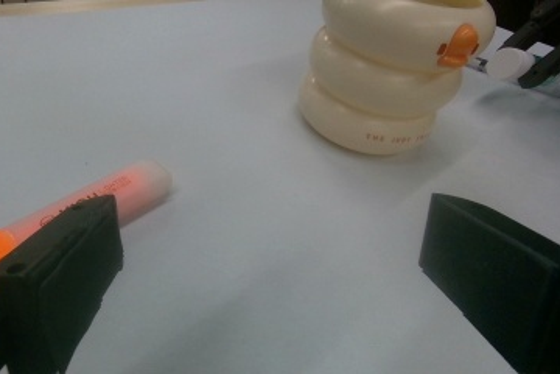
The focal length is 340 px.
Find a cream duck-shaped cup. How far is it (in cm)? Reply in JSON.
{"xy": [394, 45], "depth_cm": 18.1}
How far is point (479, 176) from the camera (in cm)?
23.9
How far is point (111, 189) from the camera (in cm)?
17.1
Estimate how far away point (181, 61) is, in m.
0.303
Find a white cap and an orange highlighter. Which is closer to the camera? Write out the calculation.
White cap: at (511, 61), depth ≈ 28.4 cm
Orange highlighter: at (137, 184), depth ≈ 17.6 cm
Compare the depths: 17.6 < 28.4
Answer: orange highlighter
